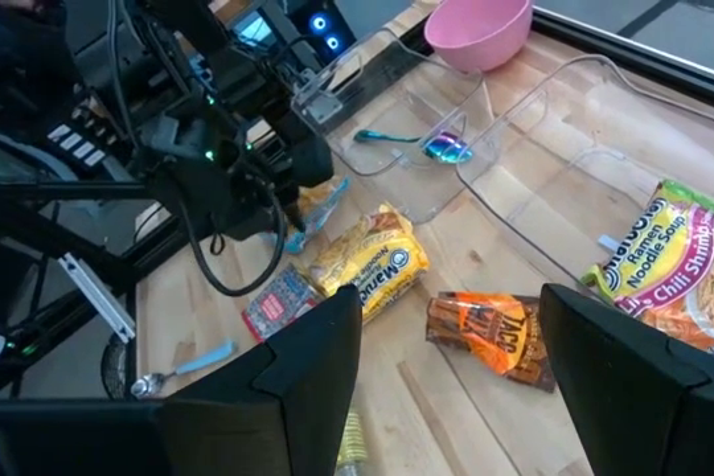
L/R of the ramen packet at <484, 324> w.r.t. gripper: Right
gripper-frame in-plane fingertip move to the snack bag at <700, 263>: 18.8 cm right / 6.8 cm down
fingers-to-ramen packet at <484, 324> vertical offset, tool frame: 14.7 cm down
